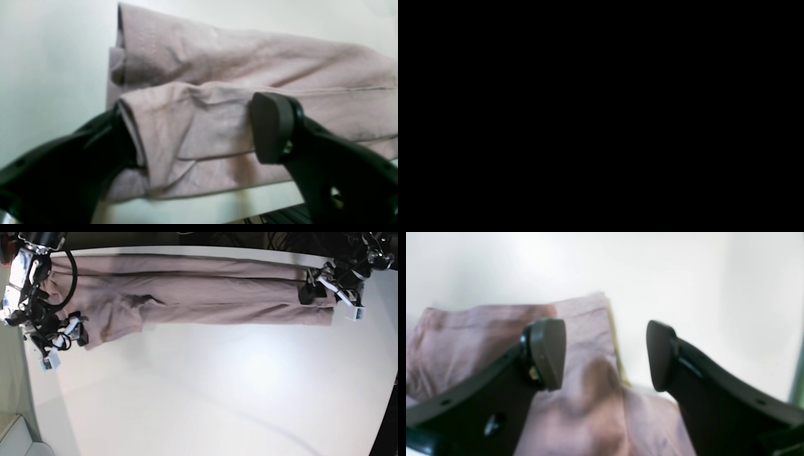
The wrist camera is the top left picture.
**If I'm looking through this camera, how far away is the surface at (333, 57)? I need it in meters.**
0.175 m from the camera.

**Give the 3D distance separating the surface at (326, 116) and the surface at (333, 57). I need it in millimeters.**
It comes to 75 mm.

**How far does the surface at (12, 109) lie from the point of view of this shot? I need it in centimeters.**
9.6 cm or so.

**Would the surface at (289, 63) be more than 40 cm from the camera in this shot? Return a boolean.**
False

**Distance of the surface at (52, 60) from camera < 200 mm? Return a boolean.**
True

